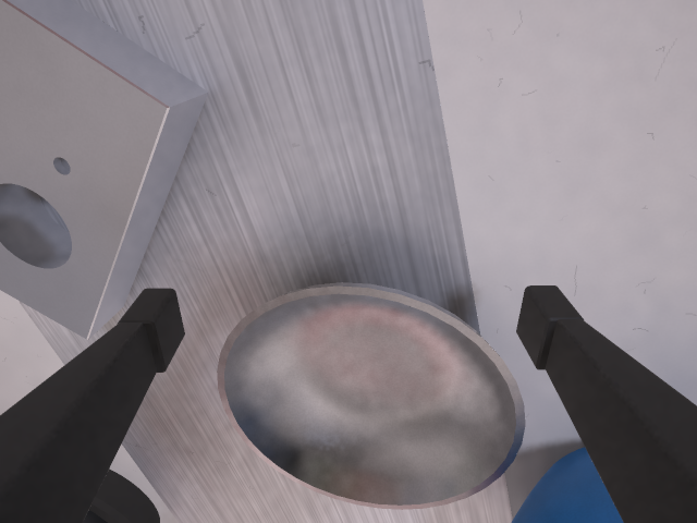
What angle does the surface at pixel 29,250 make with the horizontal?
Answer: approximately 90 deg
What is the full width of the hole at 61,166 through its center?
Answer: approximately 0.6 centimetres
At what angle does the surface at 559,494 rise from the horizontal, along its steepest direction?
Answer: approximately 63 deg
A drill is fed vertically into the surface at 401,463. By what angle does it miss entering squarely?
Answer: approximately 46 deg
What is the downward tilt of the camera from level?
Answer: approximately 57 deg
